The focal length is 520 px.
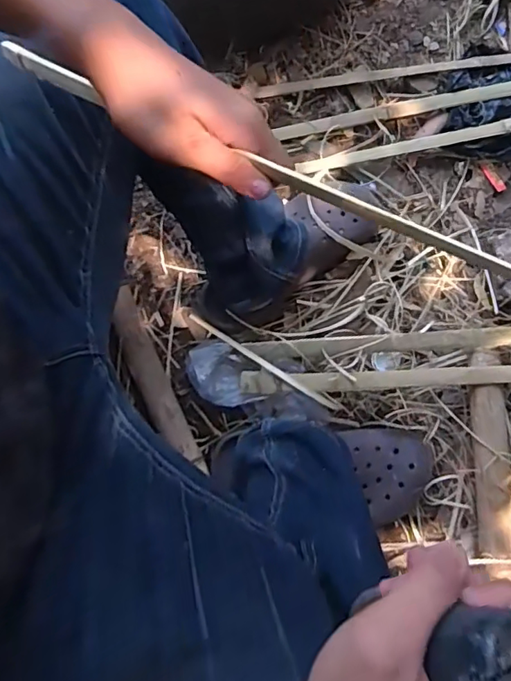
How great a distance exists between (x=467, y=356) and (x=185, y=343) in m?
0.390

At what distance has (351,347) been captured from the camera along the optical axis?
679 mm

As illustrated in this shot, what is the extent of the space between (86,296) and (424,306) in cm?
43.1

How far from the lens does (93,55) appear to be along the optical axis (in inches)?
10.81

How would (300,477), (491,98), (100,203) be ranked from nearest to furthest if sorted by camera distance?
(100,203), (300,477), (491,98)

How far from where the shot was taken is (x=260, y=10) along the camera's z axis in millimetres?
665

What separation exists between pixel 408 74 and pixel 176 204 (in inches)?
15.85

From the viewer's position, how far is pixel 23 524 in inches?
15.94

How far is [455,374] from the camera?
2.127 feet

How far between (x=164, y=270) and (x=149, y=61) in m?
0.527

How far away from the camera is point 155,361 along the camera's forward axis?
766mm

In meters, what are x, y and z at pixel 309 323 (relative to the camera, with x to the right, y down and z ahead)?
(0.083, -0.033, 0.739)

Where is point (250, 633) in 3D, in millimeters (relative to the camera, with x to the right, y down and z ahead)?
(6, 157, 357)

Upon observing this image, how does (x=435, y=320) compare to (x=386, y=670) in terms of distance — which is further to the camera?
(x=435, y=320)

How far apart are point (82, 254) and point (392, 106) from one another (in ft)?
1.562

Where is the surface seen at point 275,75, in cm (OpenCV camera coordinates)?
(3.0, -41.9, 75.2)

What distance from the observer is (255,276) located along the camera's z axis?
65.4cm

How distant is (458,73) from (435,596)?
2.345 ft

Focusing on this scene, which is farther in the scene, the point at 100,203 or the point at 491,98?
the point at 491,98

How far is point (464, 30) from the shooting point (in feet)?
2.238

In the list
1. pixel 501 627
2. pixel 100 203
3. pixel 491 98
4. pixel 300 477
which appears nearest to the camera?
pixel 501 627

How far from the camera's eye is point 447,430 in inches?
27.27
